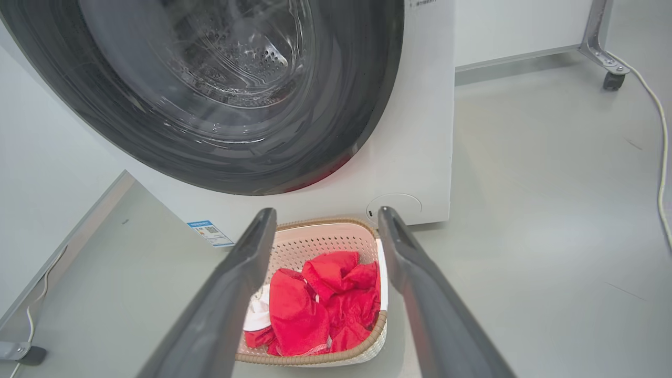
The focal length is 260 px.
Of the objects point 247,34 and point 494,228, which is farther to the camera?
point 494,228

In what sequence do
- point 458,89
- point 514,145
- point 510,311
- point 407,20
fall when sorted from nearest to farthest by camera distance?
point 407,20, point 510,311, point 514,145, point 458,89

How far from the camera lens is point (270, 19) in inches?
13.65

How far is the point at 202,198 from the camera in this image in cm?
53.5

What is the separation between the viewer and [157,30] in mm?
362

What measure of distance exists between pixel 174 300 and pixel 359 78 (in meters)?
0.711

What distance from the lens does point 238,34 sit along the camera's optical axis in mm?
365

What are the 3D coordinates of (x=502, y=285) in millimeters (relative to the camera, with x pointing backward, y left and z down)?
(-465, -301, 139)

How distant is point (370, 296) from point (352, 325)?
61 mm

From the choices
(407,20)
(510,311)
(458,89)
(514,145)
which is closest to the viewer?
(407,20)

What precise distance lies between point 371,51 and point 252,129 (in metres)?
0.223

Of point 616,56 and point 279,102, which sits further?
point 616,56

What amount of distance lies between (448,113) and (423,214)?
0.722 ft

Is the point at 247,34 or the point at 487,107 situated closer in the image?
the point at 247,34

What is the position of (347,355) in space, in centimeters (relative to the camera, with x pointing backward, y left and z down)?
(-34.5, -1.5, 19.5)

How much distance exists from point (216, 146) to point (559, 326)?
24.71 inches

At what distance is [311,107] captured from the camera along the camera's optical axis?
1.250ft

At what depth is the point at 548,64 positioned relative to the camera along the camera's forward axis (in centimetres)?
91.2

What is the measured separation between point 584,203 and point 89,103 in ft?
2.998

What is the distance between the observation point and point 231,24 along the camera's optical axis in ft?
1.167

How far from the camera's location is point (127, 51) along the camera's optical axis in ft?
1.212

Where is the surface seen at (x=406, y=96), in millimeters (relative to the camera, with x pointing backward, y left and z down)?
(-371, -100, -160)

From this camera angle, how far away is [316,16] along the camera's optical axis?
30.0 centimetres
